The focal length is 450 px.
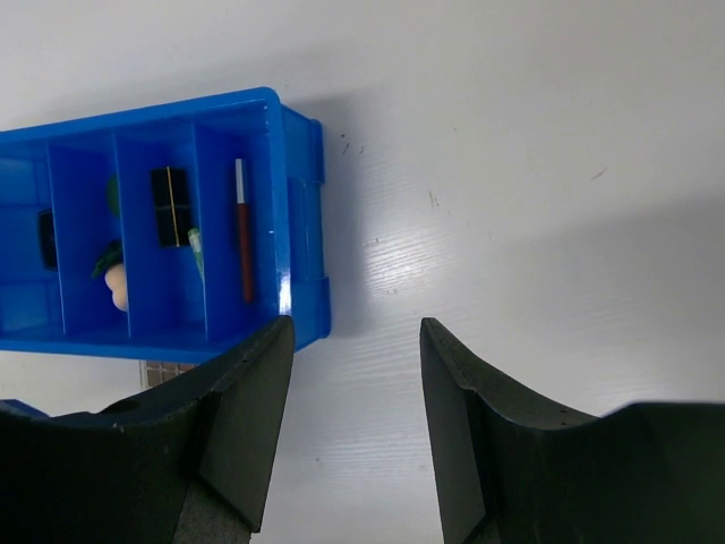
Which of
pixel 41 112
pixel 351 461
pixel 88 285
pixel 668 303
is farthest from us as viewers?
pixel 41 112

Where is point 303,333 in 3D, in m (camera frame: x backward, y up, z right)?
(-0.343, -0.050, -0.054)

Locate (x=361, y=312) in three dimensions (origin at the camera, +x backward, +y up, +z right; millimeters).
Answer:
(-383, -37, -9)

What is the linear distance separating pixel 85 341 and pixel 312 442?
0.737ft

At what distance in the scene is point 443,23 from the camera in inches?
13.38

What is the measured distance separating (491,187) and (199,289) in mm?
287

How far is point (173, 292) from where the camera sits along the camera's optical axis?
43.8cm

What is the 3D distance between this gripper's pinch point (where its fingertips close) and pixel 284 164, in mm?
190

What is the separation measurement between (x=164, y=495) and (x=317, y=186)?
33.0 centimetres

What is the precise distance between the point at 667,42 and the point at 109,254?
0.50m

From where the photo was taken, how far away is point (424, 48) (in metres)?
0.35

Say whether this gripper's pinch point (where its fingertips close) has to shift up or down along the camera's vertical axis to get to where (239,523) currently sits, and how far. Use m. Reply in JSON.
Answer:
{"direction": "down", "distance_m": 0.035}

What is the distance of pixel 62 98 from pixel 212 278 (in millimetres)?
289

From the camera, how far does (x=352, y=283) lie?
0.38 meters

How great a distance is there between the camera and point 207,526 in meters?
0.08

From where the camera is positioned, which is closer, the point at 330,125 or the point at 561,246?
the point at 561,246

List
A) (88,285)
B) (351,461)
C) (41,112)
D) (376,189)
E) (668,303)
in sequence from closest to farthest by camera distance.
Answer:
1. (668,303)
2. (376,189)
3. (351,461)
4. (88,285)
5. (41,112)

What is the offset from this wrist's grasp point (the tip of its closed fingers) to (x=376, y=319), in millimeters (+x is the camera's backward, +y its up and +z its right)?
(-230, -24, 9)

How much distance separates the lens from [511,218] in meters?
0.34

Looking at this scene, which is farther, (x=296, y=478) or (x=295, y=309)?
(x=296, y=478)

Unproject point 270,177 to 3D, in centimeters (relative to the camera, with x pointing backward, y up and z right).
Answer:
(-39.7, 8.2, -9.2)

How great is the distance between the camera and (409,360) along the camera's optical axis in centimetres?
37.4

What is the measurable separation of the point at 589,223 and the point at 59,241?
461 millimetres

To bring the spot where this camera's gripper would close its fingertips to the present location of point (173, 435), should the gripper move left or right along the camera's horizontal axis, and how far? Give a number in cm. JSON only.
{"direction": "left", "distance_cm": 2.3}

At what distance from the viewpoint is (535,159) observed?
32.9cm

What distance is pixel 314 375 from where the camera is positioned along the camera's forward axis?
0.40m
